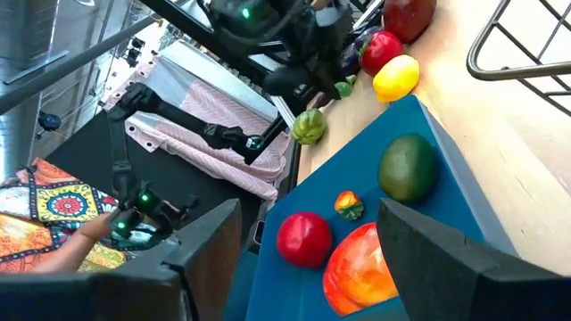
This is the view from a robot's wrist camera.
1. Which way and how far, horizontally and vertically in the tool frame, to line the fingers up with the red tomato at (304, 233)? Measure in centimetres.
1.0 centimetres to the right, 13.2 centimetres down
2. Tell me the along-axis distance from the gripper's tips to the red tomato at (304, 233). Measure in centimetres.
17.6 centimetres
